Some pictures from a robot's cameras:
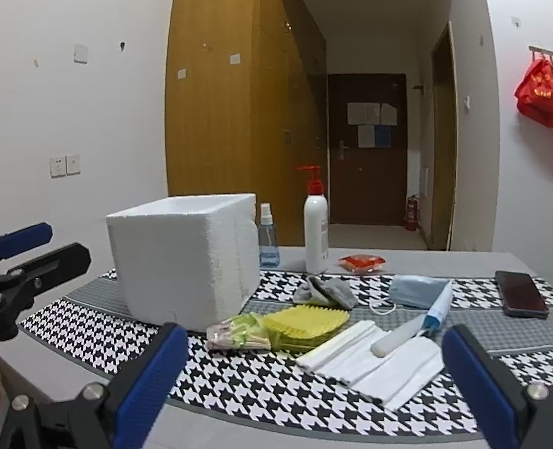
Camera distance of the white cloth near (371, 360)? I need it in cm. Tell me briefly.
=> The camera is 30 cm from the white cloth near (371, 360).
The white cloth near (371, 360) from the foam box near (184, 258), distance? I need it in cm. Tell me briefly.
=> Close to 25 cm.
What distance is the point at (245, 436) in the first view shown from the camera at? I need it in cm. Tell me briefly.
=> The camera is 21 cm from the point at (245, 436) in the first view shown.
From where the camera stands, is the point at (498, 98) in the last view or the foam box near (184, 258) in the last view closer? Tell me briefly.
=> The foam box near (184, 258) in the last view is closer.
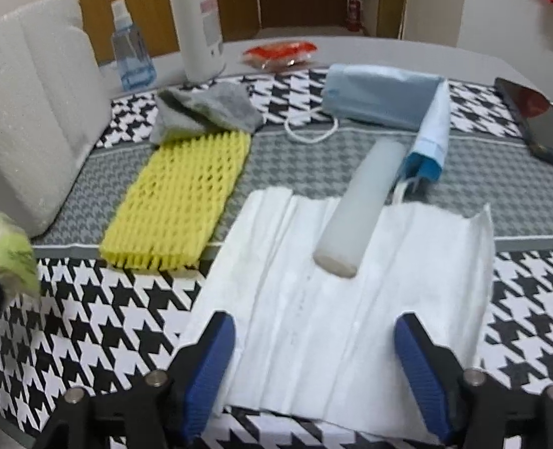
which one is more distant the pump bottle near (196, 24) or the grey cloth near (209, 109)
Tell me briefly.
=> The pump bottle is the more distant one.
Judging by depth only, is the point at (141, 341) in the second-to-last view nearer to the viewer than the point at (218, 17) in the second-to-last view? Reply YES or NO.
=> YES
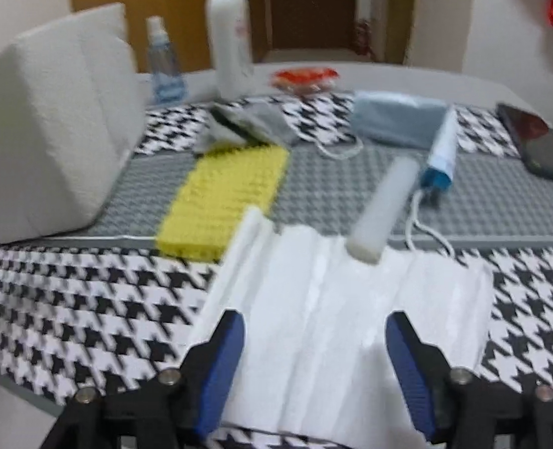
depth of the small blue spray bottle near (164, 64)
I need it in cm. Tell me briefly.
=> I'd estimate 35 cm.
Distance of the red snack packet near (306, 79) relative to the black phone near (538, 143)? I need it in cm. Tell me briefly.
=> Roughly 28 cm in a straight line.
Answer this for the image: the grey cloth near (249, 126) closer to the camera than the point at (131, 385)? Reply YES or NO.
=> NO
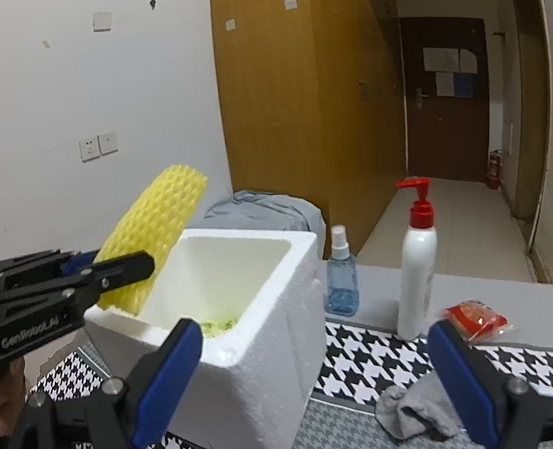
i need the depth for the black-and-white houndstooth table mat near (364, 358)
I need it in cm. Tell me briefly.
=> Roughly 33 cm from the viewpoint.
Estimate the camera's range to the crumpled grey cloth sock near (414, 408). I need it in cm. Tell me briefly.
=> Approximately 21 cm.
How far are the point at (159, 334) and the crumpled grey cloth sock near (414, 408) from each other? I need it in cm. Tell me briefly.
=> Roughly 22 cm in a straight line.
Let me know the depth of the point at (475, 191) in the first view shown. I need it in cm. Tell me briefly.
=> It's about 148 cm away.
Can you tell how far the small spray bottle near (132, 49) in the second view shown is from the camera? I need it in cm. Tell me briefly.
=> About 31 cm.
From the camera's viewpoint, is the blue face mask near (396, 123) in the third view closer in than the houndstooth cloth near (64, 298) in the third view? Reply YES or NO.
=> NO
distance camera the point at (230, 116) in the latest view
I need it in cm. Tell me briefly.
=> Maybe 158 cm.
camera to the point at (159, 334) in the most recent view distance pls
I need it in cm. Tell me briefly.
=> Roughly 18 cm.
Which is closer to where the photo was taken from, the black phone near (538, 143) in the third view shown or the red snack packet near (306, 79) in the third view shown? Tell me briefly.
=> It looks like the black phone is nearer.
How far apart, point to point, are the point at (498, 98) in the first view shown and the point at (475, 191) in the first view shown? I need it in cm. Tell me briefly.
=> Around 61 cm, point to point.
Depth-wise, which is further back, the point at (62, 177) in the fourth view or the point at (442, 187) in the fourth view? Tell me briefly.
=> The point at (442, 187) in the fourth view lies farther out.
